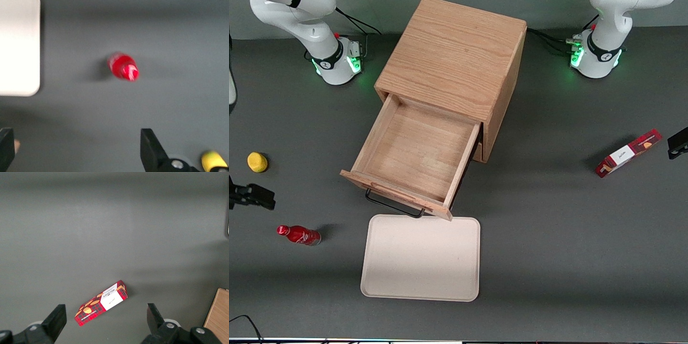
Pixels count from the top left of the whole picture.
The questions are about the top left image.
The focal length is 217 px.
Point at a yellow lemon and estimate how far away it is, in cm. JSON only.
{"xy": [211, 161], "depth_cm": 55.0}
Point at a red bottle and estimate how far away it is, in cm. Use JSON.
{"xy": [124, 67], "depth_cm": 37.6}
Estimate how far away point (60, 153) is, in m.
0.580
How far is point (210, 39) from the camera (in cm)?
55.8
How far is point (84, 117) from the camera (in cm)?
57.2
